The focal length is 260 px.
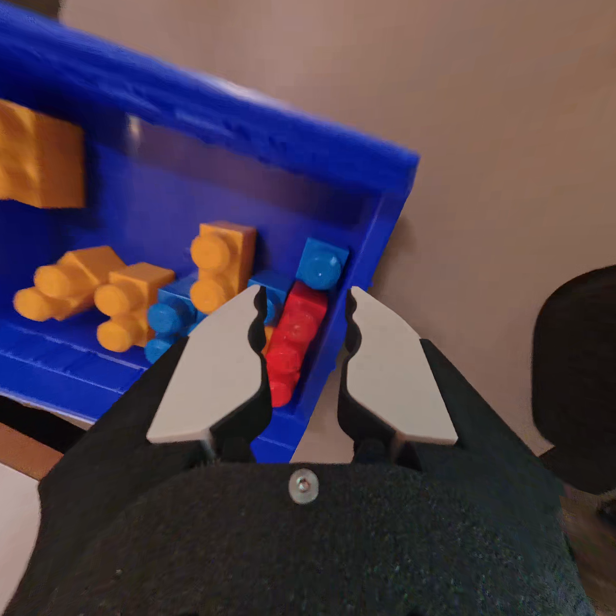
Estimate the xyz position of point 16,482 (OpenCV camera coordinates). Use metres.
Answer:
(-0.326, 0.194, 0.289)

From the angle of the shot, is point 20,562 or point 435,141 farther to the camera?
point 20,562

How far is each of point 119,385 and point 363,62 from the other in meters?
0.296

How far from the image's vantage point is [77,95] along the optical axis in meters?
0.187

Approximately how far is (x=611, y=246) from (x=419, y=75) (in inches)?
7.54

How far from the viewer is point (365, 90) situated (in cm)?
17.9

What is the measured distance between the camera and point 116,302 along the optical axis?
7.57 inches

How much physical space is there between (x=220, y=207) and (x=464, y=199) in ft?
0.633

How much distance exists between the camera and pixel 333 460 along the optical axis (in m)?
0.312

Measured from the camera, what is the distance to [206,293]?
0.598ft

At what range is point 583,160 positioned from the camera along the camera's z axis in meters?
0.179

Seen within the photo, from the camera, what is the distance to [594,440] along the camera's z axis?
0.790ft

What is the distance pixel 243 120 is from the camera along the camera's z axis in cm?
12.3

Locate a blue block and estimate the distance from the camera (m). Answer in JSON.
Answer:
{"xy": [321, 263], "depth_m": 0.167}

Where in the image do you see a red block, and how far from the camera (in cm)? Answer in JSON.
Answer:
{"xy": [293, 336], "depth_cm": 18.5}

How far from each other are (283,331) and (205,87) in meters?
0.139

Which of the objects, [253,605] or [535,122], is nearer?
[253,605]

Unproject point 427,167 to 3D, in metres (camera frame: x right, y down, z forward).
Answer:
(0.089, -0.104, 0.192)

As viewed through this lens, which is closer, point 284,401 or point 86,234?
point 284,401

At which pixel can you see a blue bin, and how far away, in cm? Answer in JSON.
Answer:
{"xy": [333, 160], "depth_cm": 13.6}
